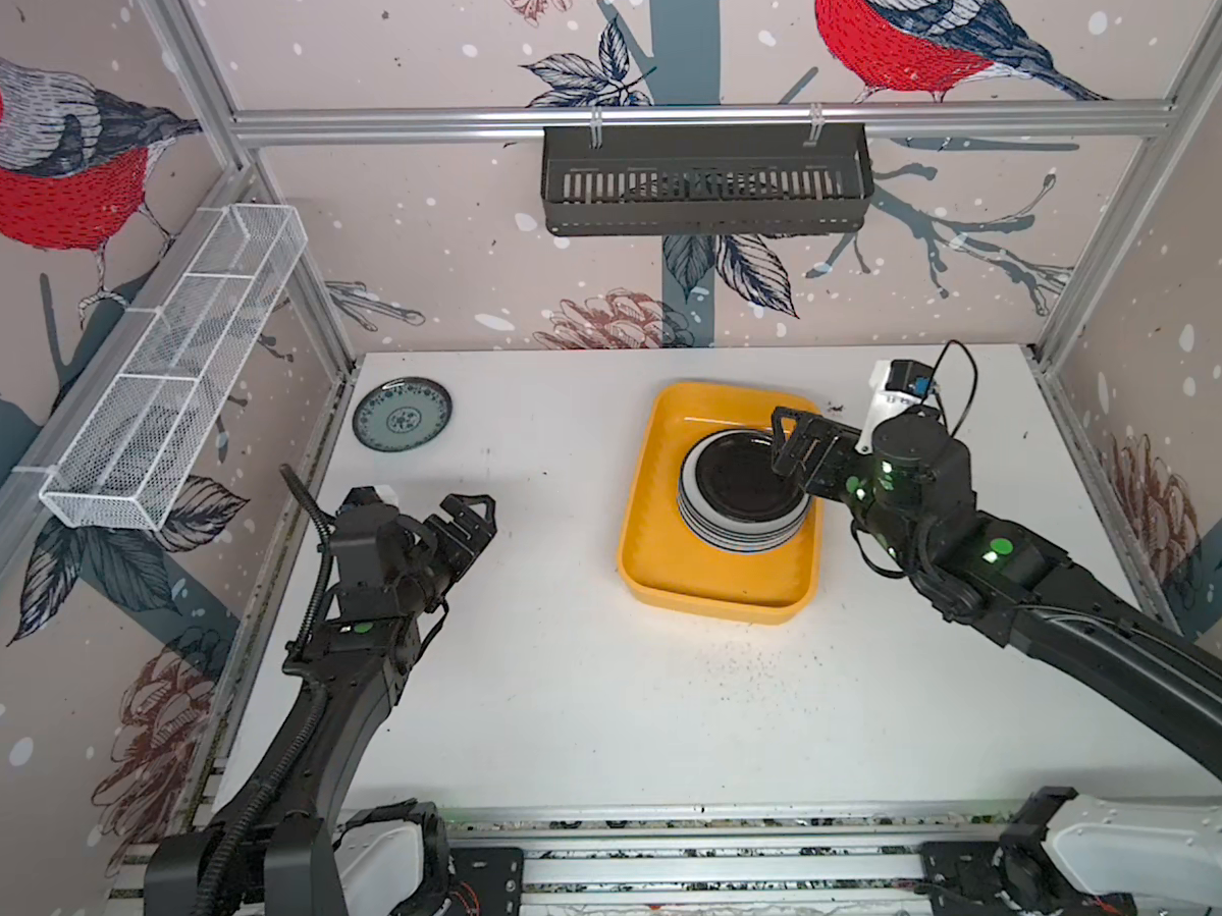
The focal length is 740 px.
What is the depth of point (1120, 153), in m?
0.997
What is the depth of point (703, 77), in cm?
93.8
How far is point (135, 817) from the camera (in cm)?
78.3
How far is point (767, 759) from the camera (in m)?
0.828
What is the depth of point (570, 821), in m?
0.808
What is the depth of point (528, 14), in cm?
87.7
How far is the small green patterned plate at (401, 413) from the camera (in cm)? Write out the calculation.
Edge pixels: (352, 413), (450, 413)
Real size: about 15.3 cm
Size in pixels = 450 - 352 = 98 px
Distance from the camera = focal length * real size / size in pixels = 740 * 15.3 / 98 = 115.5 cm
